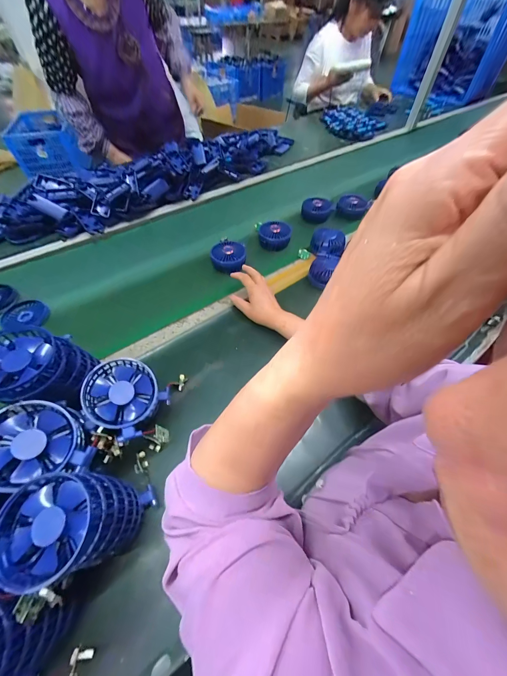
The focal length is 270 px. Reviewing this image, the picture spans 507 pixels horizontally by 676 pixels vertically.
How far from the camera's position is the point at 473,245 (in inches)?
2.82

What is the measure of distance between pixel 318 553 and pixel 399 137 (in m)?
1.589

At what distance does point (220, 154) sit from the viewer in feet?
2.936

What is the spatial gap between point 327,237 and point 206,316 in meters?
0.360

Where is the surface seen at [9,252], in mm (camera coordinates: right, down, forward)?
(-620, -216, 672)

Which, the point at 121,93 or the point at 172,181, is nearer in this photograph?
the point at 172,181

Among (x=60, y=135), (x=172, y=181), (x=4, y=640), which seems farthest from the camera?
(x=60, y=135)

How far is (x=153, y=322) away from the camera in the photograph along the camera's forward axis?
732 mm

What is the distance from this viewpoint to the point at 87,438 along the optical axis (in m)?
0.344

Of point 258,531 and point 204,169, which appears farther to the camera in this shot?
point 204,169

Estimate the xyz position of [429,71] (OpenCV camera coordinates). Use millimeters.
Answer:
(1017, -1538, 1532)

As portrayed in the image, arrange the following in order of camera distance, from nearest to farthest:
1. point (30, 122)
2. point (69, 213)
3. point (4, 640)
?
point (4, 640)
point (69, 213)
point (30, 122)

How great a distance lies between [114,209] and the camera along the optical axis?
725 mm

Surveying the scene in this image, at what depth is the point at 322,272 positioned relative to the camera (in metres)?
0.594

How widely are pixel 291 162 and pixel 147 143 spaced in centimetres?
60.4

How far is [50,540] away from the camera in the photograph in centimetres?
24.6

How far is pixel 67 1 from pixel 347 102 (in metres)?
1.347

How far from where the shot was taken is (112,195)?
718 millimetres

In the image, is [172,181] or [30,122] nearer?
[172,181]

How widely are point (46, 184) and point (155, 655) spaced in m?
1.016

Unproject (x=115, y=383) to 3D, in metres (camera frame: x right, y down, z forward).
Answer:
(-0.185, 0.061, 0.355)

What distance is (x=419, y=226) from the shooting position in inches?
3.26

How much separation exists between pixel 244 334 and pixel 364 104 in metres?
1.712
